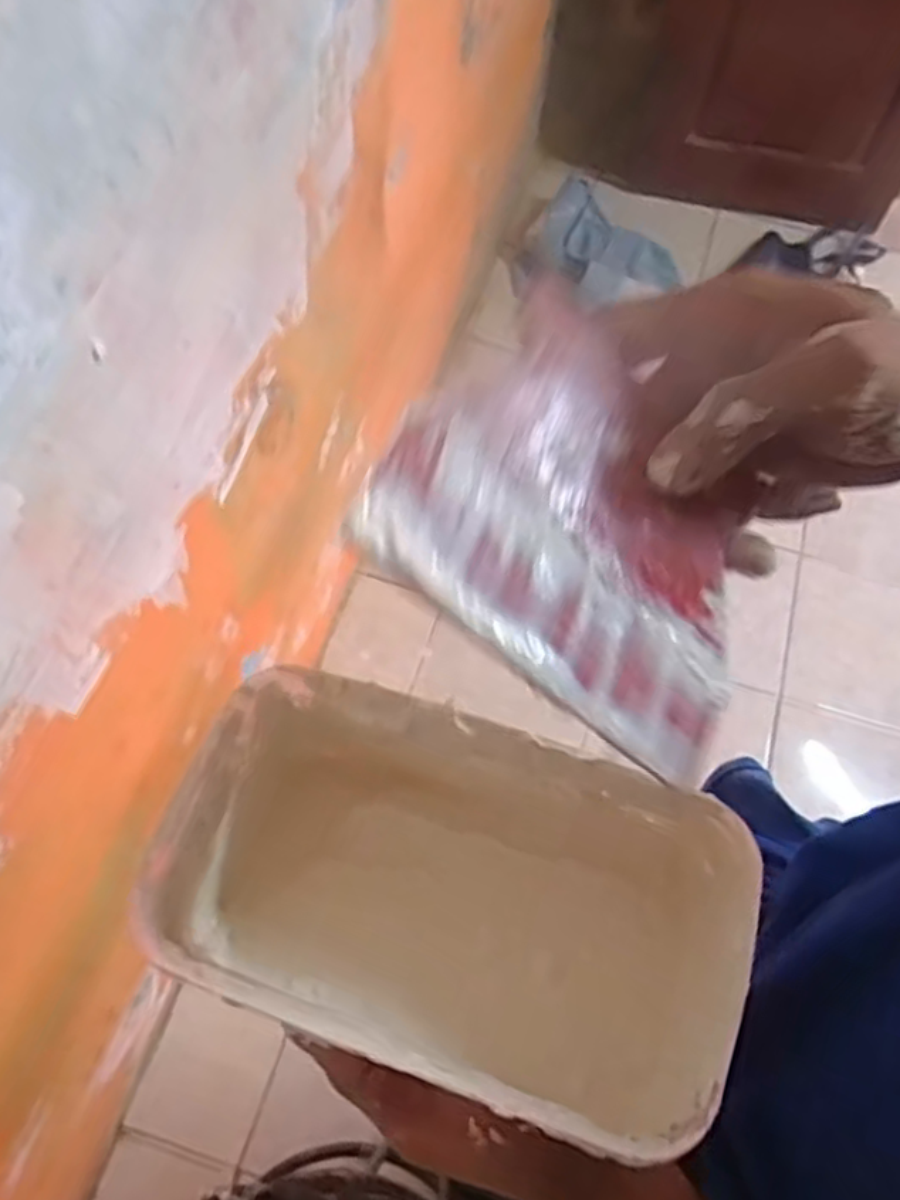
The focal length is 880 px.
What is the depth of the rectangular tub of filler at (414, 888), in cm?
30.1
